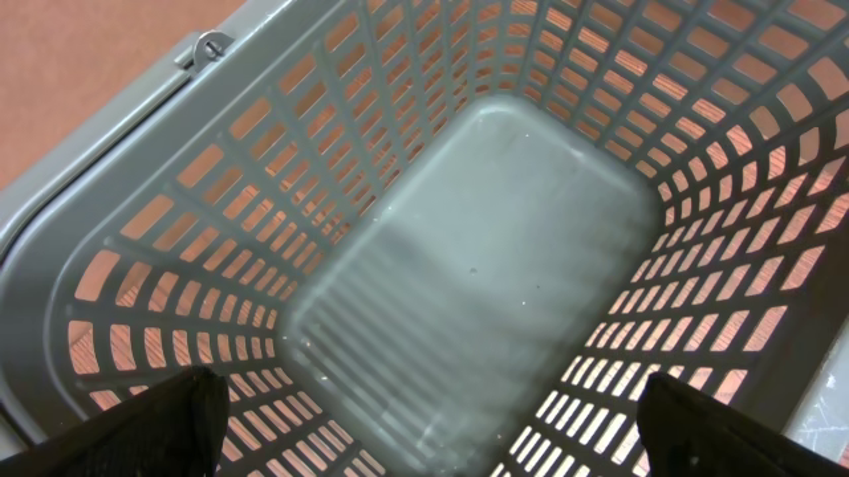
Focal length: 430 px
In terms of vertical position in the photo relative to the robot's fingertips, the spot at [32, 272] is further up.
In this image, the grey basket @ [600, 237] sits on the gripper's right.
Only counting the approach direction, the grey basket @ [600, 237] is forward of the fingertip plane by 27.3 centimeters.
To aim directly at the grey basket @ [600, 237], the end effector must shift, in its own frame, down.
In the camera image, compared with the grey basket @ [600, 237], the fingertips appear lower.
